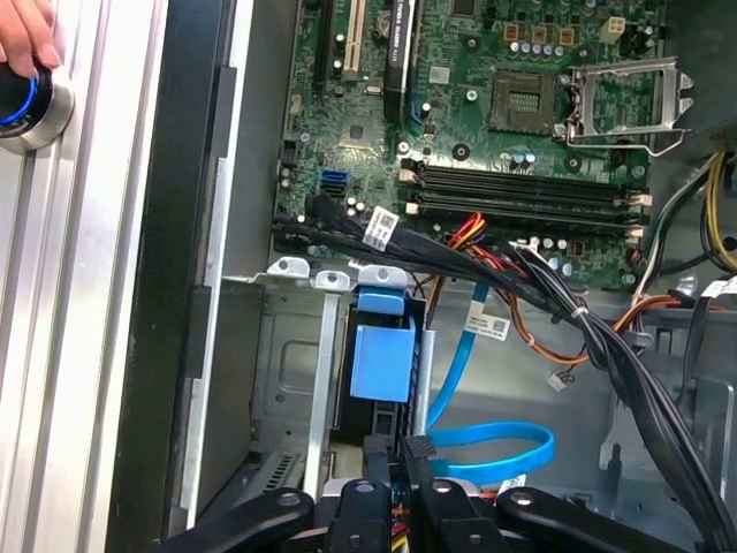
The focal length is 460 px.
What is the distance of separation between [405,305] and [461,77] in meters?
0.21

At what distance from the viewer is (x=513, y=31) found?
305 mm

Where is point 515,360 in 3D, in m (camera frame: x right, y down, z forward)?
(0.104, 0.054, 0.316)

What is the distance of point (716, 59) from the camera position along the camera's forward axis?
0.845 ft

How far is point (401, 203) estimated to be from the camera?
0.991 feet

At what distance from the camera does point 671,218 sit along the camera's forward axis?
29.5 centimetres

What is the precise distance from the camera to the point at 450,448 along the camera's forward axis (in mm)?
317

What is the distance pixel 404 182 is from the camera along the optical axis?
0.963 feet

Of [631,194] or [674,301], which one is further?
[631,194]

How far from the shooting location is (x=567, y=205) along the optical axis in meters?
0.29

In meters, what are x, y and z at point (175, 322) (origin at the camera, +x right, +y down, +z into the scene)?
(-0.062, 0.013, 0.150)

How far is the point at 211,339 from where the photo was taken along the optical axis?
157 millimetres

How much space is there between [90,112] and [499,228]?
1.006ft

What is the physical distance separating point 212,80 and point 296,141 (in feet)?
0.52

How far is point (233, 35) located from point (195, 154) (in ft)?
0.15

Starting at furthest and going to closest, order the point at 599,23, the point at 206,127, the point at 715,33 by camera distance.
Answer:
1. the point at 599,23
2. the point at 715,33
3. the point at 206,127

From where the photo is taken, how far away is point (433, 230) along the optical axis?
0.980 feet

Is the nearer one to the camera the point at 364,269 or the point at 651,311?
the point at 364,269

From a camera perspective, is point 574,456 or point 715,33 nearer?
point 715,33

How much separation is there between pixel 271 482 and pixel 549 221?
0.23m

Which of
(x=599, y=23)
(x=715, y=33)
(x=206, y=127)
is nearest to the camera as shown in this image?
(x=206, y=127)

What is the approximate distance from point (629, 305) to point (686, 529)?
0.12 m

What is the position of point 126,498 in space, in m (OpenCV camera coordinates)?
(-0.079, 0.072, 0.149)
